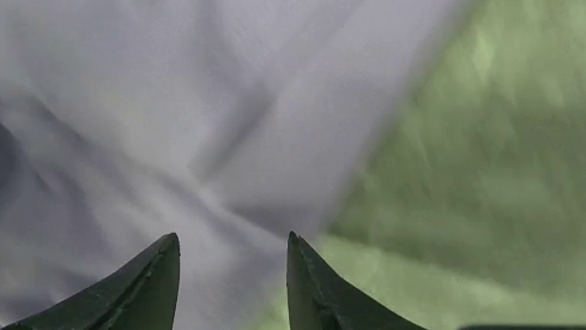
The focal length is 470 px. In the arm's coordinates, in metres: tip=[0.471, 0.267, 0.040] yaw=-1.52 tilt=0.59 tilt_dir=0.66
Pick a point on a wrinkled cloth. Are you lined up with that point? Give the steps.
Wrinkled cloth: pixel (144, 71)
Going straight down, the gripper lands at: (253, 220)
Offset right in the image: about -0.040 m
Offset up in the image: about 0.050 m
Image right, in the arm's axes = (cos(yaw), sin(yaw)) = (cos(-1.52), sin(-1.52)) = (0.051, -0.999)
Image up, in the arm's axes = (-sin(yaw), cos(yaw)) = (0.999, 0.051)
Move = offset right * image right + offset up * image up = -0.040 * (0.051, -0.999) + 0.050 * (0.999, 0.051) = (0.048, 0.043) m
New position = tip + move = (0.471, 0.267) + (0.048, 0.043) = (0.519, 0.310) m
Length of the move = sqrt(0.048^2 + 0.043^2) = 0.064 m
Lined up (within 0.02 m)? 0.064 >= 0.02, so no
